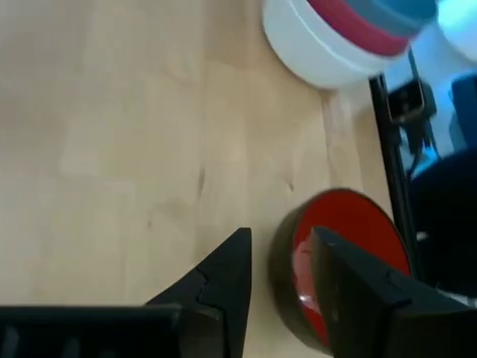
Does the direction the gripper faces take it within 4 cm of the white bowl seen at <305, 54>? Return a boolean. false
In image space from the wrist cam, does the gripper go up or down toward the small dark red bowl seen at <368, 36>? Tell me briefly. Up, in its own frame.
Would a 57 cm advance of the TCP along its approach vector fall short of the white bowl seen at <305, 54>? Return a boolean. false
How far ahead along the tool axis is the small dark red bowl seen at <368, 36> from the TCP? Tell me briefly. About 21.2 cm along the axis.
